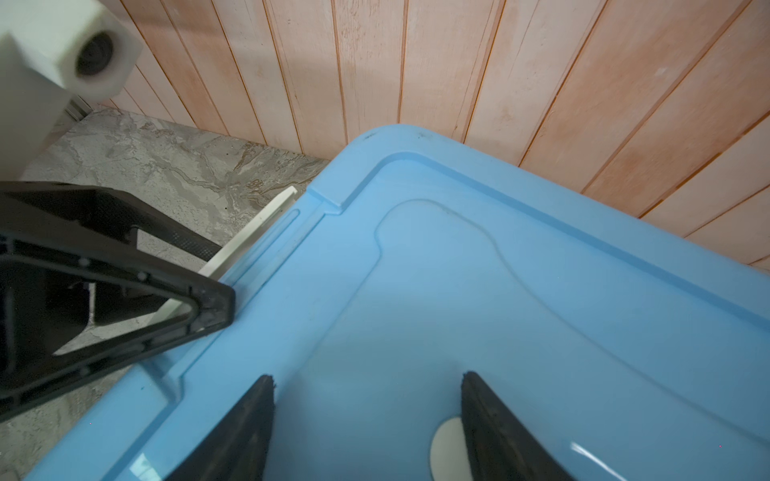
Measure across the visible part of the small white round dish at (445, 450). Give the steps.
True span ≈ 1.2 cm
Opposite edges: (430, 455), (466, 448)
Span in the image = √((466 − 430)² + (455 − 448)²) = 37 px
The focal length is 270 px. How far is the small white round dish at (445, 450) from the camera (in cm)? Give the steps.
Distance from the camera = focal length × true span / span in the image = 270 × 1.2 / 37 = 8.8 cm
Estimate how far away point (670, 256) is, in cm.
10.9
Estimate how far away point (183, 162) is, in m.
0.42
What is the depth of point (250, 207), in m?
0.37
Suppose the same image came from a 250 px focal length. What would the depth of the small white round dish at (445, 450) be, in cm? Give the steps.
Distance from the camera = focal length × true span / span in the image = 250 × 1.2 / 37 = 8.1 cm
